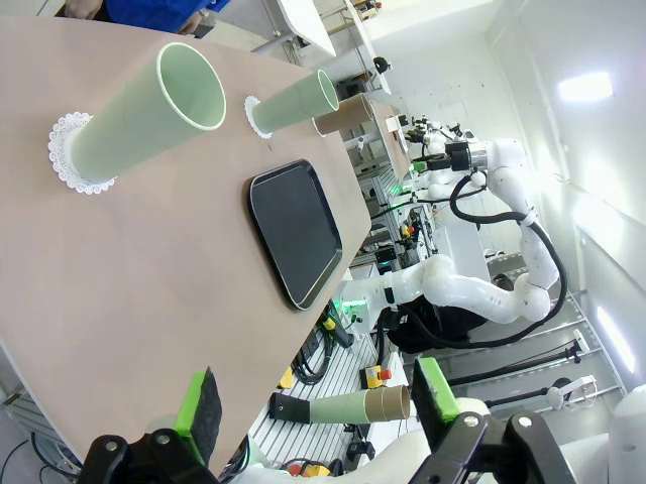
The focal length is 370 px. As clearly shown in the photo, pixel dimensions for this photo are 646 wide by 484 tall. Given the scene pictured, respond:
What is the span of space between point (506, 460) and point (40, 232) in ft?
1.168

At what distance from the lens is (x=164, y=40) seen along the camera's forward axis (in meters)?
0.485

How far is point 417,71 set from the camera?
4419 millimetres

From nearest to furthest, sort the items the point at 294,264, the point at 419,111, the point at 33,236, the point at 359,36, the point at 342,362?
the point at 33,236 < the point at 294,264 < the point at 342,362 < the point at 359,36 < the point at 419,111

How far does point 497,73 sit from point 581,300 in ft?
10.465

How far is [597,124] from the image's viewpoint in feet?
8.592

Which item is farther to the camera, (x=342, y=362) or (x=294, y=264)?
(x=342, y=362)

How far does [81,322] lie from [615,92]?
3.644 m

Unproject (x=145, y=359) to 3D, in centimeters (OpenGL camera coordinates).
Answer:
(-17.5, -11.3, -33.9)

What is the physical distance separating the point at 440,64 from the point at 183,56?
4.992 meters

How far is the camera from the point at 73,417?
0.242 m

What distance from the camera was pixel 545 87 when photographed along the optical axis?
10.985ft

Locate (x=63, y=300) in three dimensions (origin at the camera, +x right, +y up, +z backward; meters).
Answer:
(-0.223, -0.045, -0.269)

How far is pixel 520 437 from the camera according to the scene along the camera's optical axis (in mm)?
80

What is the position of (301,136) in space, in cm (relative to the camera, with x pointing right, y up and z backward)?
(-4.0, 31.0, -96.8)

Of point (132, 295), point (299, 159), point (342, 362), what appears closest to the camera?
point (132, 295)

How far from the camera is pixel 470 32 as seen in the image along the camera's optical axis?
4.026 m

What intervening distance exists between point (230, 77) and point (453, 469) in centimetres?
74.6

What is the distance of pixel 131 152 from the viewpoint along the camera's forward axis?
295mm

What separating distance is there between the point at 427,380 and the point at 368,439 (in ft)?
3.581

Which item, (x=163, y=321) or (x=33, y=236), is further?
(x=163, y=321)

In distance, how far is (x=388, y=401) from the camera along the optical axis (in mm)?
774
